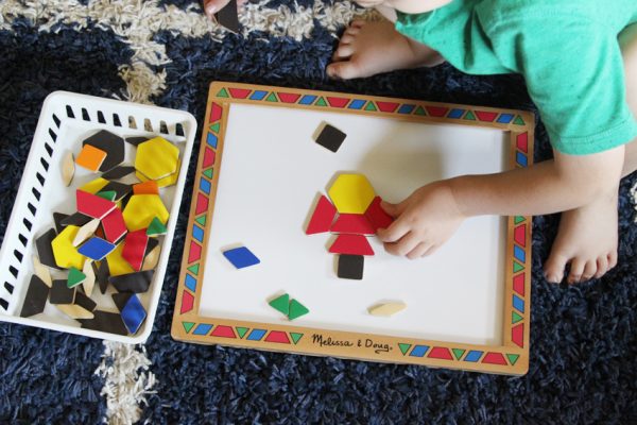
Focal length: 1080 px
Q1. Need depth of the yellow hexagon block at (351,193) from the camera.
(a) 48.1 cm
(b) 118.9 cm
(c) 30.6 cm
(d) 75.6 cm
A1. b

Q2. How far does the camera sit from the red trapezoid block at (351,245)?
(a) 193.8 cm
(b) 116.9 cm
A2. b

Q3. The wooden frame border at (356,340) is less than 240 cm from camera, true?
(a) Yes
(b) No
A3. a

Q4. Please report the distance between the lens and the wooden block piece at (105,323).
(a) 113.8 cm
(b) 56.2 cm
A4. a

